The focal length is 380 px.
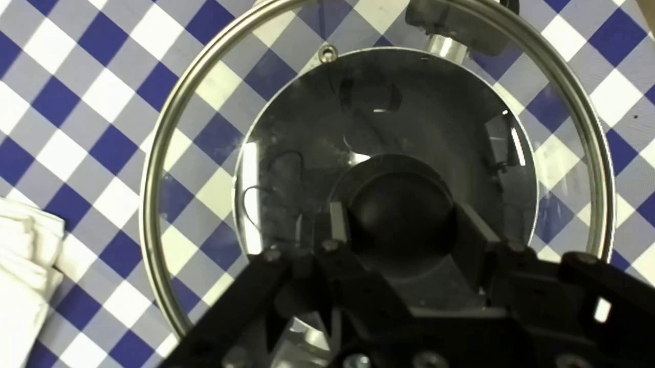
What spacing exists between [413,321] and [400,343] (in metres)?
0.010

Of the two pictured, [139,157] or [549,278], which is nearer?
[549,278]

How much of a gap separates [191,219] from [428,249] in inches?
13.17

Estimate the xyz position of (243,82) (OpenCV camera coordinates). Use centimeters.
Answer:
(-8.9, -11.0, 40.1)

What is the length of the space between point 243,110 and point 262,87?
32 millimetres

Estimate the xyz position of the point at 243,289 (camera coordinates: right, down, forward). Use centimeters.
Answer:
(-2.3, 2.9, 10.2)

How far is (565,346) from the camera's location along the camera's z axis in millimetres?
77

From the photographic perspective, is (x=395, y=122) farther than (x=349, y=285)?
Yes

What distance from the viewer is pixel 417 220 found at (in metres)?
0.152

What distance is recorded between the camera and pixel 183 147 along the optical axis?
16.27 inches

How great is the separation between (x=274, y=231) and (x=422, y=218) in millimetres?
87

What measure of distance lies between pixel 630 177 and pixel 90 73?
58.8cm

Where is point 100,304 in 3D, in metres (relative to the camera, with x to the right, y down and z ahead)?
(-0.268, 0.142, 0.444)

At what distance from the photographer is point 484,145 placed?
20.4cm

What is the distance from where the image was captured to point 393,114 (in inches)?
7.98

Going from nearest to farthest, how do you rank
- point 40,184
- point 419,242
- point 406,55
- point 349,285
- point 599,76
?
point 349,285 → point 419,242 → point 406,55 → point 599,76 → point 40,184

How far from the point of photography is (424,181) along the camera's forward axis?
0.156 metres

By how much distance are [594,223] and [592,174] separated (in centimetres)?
2.7

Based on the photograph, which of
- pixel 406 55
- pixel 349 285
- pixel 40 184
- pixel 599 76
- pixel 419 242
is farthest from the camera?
pixel 40 184

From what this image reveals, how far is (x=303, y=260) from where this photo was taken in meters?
0.125

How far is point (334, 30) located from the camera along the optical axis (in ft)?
1.276

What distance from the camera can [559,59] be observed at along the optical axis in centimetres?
19.5

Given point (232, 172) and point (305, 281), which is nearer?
point (305, 281)
